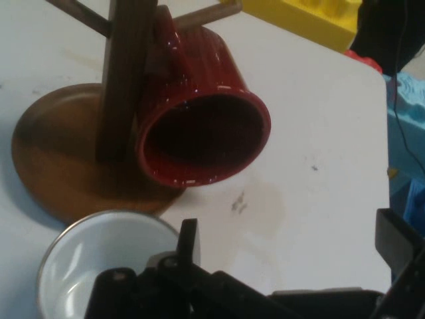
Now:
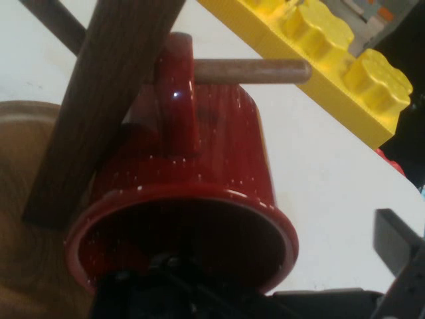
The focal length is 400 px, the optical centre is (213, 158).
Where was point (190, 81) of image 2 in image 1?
[175, 32]
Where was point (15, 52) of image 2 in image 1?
[40, 58]
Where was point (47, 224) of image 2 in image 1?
[114, 158]
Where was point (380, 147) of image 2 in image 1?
[350, 48]
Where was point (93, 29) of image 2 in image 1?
[116, 19]
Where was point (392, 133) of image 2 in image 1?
[355, 32]
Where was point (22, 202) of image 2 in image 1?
[92, 150]
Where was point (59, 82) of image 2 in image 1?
[78, 69]
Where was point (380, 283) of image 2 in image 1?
[356, 144]
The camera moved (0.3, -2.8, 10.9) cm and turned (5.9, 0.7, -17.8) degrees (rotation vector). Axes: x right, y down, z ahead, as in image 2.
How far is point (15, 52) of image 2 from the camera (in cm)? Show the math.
In image 1: (40, 58)
Lens distortion: small
Corrected for the turn = (40, 58) rotated by (-5.9, -0.7, 17.8) degrees = (71, 52)
Parallax in x = 71 - 15 = 56 px
Pixels from centre = 71 - 213 = -142 px
Depth = (focal length * move right - pixels from centre * move ahead) / parallax = (400 * 0.3 - (-142) * 10.9) / 56 = (120 - (-1547.8)) / 56 = 1667.8 / 56 = 29.8 cm
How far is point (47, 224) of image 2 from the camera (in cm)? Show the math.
In image 1: (114, 158)
Lens distortion: small
Corrected for the turn = (114, 158) rotated by (-5.9, -0.7, 17.8) degrees = (107, 167)
Parallax in x = 107 - 47 = 60 px
Pixels from centre = 107 - 213 = -106 px
Depth = (focal length * move right - pixels from centre * move ahead) / parallax = (400 * 0.3 - (-106) * 10.9) / 60 = (120 - (-1155.4)) / 60 = 1275.4 / 60 = 21.3 cm
